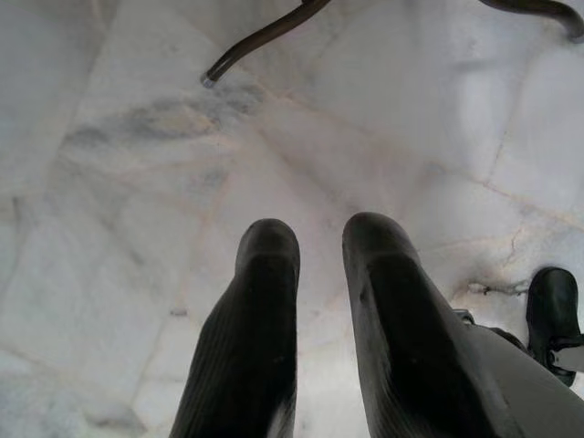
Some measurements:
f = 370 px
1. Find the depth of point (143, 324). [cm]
69.6 cm.
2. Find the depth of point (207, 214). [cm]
67.8 cm.
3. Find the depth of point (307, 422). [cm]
66.4 cm.
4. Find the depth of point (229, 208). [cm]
67.4 cm.
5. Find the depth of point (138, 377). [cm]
69.9 cm.
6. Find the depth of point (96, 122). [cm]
71.6 cm.
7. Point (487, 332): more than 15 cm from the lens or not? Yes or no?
Yes.
